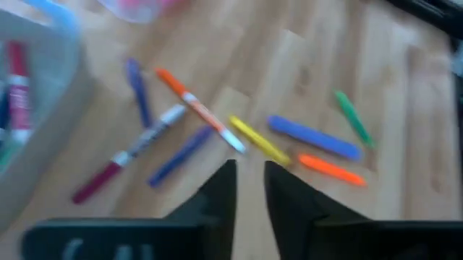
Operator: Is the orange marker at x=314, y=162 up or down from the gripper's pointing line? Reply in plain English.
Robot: To aim directly at the orange marker at x=314, y=162, the end effector must shift, in its own frame, down.
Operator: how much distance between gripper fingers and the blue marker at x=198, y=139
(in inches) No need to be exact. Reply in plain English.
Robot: From the end effector fingertips to the blue marker at x=198, y=139 it is 6 in.
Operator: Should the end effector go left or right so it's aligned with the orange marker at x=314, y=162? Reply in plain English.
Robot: Relative to the gripper, the orange marker at x=314, y=162 is on the right.
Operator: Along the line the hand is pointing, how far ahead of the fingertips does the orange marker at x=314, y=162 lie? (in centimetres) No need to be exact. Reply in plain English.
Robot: Projected onto the approach axis, the distance from the fingertips to the orange marker at x=314, y=162 comes to 15 cm.
